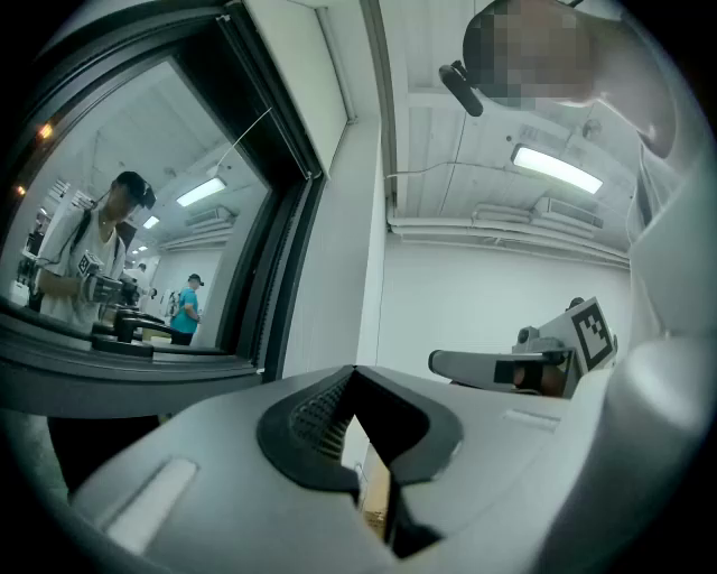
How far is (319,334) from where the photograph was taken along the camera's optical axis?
49.3 cm

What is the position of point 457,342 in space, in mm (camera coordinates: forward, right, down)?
(1871, 1260, 719)

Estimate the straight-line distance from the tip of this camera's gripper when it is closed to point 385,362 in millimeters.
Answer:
2095

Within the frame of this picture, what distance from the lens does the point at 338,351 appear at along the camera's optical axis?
18.34 inches

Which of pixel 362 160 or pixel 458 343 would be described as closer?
pixel 362 160

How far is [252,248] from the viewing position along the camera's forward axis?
0.55 m

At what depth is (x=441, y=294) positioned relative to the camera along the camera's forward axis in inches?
82.36

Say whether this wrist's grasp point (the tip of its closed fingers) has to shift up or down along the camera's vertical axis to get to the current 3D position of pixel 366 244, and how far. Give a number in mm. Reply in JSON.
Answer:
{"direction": "up", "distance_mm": 188}

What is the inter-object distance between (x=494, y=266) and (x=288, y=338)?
2.73 metres

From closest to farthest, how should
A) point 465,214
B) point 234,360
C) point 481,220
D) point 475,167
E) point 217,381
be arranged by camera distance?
1. point 217,381
2. point 234,360
3. point 475,167
4. point 481,220
5. point 465,214

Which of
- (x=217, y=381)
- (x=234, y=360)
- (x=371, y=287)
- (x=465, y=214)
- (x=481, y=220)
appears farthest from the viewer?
(x=465, y=214)

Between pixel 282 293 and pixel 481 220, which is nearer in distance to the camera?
pixel 282 293

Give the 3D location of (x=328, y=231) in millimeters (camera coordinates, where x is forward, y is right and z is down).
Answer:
(610, -103, -200)

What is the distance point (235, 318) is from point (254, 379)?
199mm

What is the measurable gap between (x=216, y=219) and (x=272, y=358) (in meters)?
2.98

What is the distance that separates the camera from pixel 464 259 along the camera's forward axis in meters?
2.17

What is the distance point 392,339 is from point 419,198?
1.83m

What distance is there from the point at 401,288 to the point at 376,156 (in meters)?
1.71

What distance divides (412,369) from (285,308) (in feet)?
6.25

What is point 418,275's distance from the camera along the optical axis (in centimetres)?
222.6

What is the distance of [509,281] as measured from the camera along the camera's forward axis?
6.354 ft

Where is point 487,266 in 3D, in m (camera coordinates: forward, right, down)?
(2.069, 1.885, -0.269)

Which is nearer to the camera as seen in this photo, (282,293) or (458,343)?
(282,293)

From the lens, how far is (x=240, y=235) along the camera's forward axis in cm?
62.4

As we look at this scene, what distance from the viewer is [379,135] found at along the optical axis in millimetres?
803

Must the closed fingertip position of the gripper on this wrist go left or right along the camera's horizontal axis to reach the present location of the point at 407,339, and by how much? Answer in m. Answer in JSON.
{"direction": "right", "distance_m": 0.621}

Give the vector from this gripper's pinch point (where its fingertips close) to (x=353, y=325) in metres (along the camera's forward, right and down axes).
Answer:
(0.372, -0.017, 0.065)
